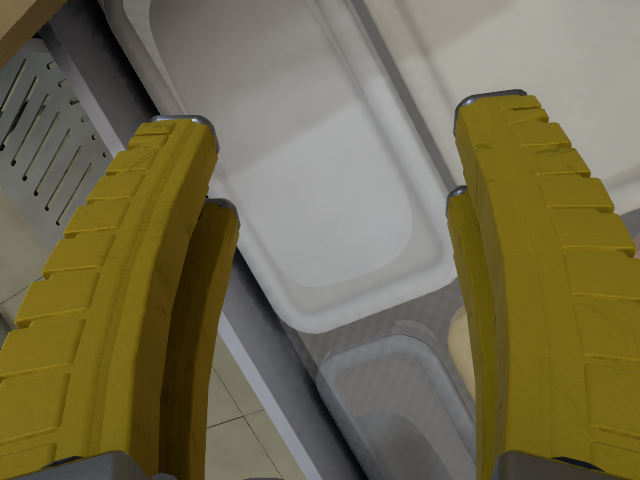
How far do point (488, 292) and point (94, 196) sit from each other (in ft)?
0.314

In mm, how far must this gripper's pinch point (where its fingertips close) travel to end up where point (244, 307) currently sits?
209

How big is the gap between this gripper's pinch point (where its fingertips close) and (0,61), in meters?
0.224

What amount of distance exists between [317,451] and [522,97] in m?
0.290

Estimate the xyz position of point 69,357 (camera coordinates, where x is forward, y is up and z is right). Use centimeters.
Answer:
(7.5, -1.8, -3.9)

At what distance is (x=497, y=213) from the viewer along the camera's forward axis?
93mm

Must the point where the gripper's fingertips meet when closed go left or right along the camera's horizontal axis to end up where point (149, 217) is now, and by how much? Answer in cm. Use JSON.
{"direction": "left", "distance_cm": 4.2}

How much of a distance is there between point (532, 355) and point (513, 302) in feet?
0.033

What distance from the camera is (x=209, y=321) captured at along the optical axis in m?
0.126

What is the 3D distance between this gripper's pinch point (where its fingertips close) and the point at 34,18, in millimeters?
196

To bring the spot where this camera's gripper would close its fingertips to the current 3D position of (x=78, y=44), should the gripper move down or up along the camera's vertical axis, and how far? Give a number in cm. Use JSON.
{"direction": "up", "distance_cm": 10.4}

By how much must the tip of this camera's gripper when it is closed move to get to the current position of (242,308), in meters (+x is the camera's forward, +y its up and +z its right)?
(0.187, -0.067, -0.059)

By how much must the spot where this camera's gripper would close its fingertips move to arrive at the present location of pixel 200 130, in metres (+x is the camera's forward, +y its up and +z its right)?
(-0.013, 0.011, -0.038)

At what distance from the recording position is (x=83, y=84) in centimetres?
29.4

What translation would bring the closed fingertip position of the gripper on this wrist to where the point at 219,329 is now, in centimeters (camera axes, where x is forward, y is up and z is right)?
(17.3, -7.9, -7.2)

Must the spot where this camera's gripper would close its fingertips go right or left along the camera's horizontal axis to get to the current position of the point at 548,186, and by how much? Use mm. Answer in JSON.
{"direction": "right", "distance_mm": 40}

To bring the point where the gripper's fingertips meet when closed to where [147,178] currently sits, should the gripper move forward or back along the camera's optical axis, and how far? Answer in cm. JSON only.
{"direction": "back", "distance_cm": 3.2}

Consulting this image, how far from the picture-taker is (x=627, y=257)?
8.1 cm

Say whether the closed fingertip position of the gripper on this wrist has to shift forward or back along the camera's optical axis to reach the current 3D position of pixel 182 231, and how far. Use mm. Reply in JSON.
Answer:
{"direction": "back", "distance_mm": 35}

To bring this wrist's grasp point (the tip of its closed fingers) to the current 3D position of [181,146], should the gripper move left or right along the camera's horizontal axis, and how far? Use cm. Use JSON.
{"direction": "left", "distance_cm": 4.1}
